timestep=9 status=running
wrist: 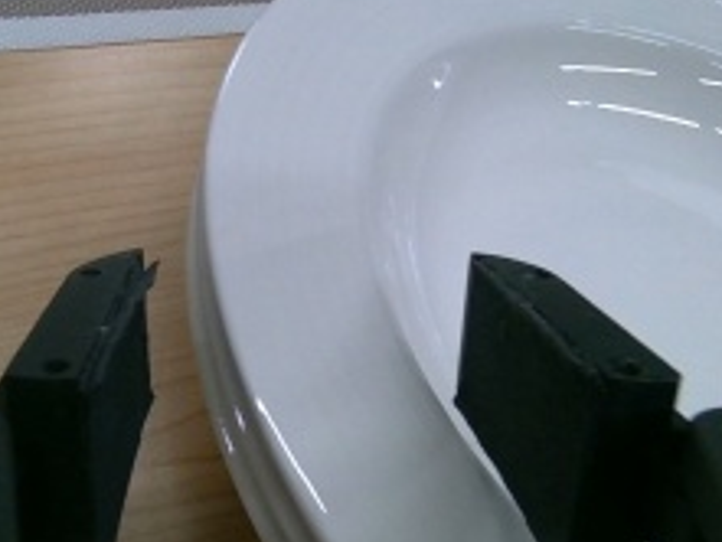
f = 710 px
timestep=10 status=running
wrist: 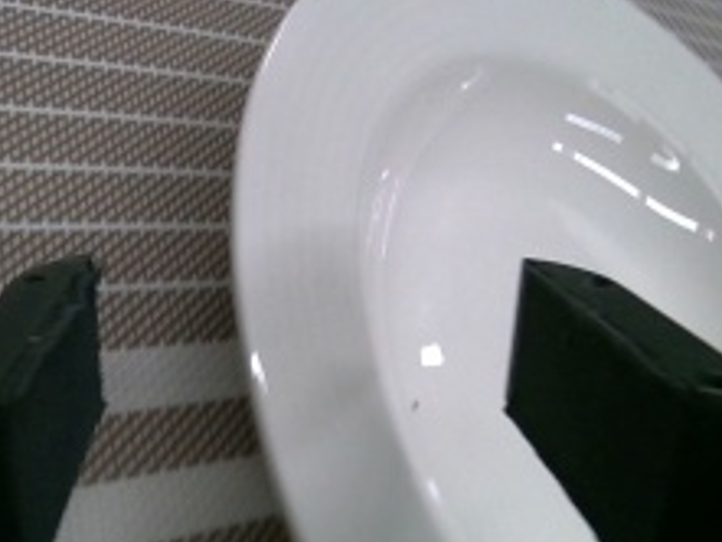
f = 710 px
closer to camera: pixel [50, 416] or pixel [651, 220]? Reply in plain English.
It's pixel [50, 416].
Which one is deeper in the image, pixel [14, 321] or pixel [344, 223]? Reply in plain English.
Pixel [344, 223], by depth.
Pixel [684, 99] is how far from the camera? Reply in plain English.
Somewhere near 22.1 centimeters.
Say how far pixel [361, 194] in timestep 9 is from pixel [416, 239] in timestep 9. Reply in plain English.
Estimated: 3.9 centimeters.
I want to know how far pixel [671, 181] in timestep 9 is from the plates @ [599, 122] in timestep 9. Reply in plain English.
Around 2.5 centimeters, point to point.
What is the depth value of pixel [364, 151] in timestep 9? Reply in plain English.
Approximately 11.9 centimeters.
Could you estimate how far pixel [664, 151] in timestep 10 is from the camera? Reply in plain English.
I'd say 21.6 centimeters.
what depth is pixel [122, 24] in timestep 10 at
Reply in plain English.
It's about 15.3 centimeters away.
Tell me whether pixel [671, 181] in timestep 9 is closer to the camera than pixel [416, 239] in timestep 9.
No
